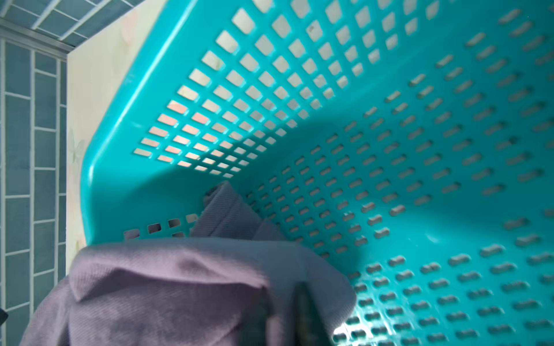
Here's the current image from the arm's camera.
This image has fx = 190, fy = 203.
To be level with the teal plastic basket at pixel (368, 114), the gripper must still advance 8.1 cm.
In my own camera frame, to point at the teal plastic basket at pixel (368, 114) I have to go up.
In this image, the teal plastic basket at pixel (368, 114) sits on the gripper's right.
